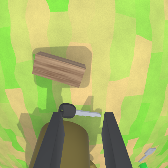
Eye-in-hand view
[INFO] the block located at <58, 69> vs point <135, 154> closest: The block located at <58, 69>.
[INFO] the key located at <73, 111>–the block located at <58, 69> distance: 55 millimeters.
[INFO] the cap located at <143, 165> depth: 201 millimeters.
